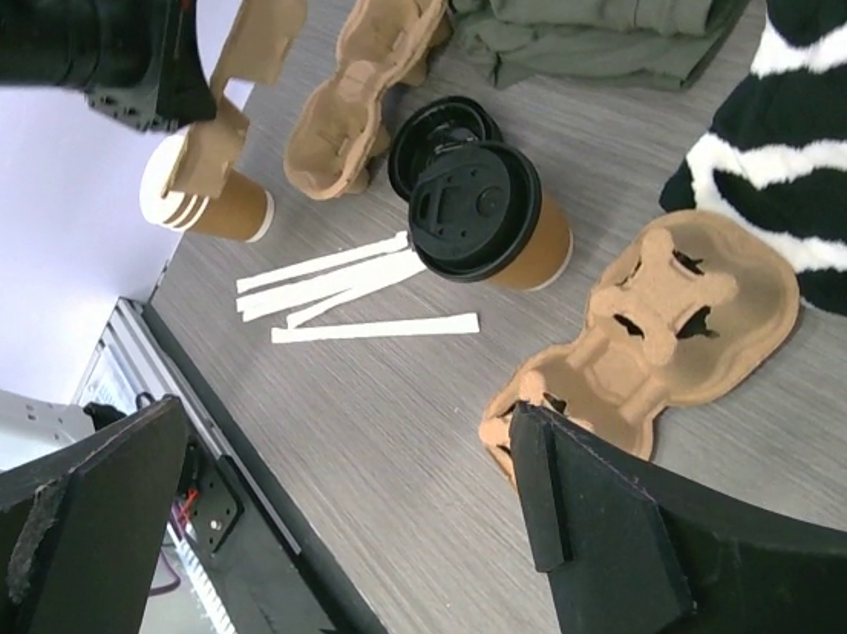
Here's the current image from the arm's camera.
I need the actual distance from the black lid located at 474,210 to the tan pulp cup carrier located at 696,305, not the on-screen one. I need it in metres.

0.131

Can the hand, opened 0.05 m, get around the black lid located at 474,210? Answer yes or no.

no

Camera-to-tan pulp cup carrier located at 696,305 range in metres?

0.313

